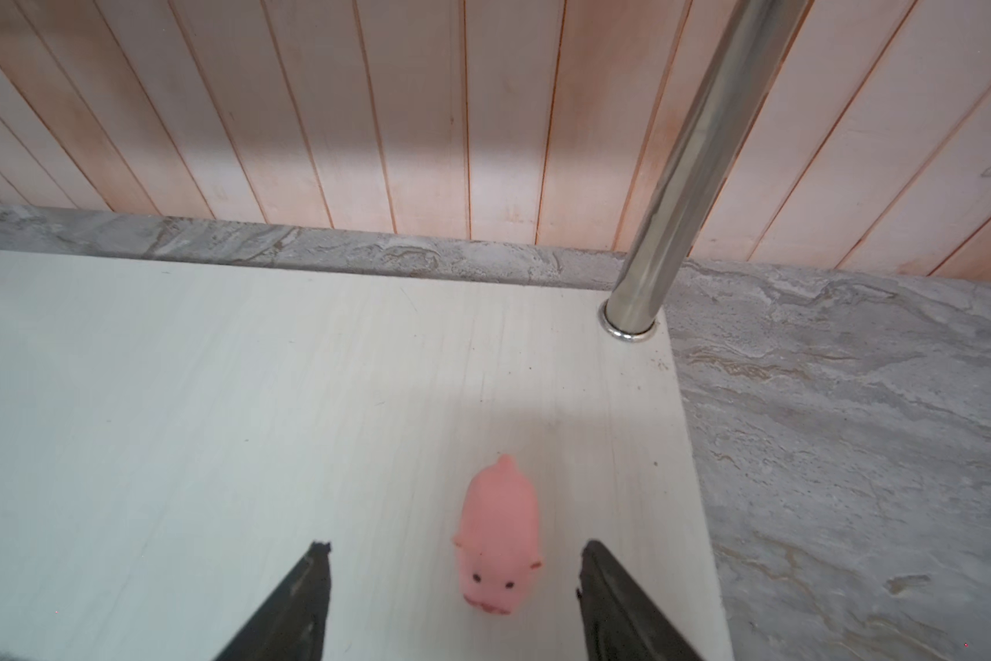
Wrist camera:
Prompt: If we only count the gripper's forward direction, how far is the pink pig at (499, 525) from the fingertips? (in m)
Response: 0.036 m.

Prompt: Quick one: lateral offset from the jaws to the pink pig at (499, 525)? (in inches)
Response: Right: 0.5 in.

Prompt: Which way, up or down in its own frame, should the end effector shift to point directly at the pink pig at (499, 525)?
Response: Down.

